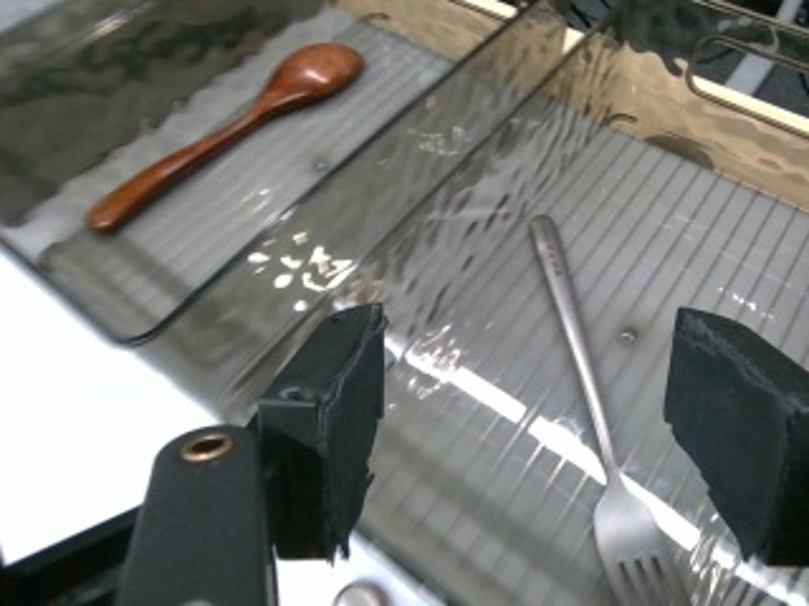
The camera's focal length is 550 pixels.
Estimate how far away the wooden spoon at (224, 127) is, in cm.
30.4
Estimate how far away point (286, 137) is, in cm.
31.1
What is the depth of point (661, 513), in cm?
20.2
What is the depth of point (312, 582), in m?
0.196
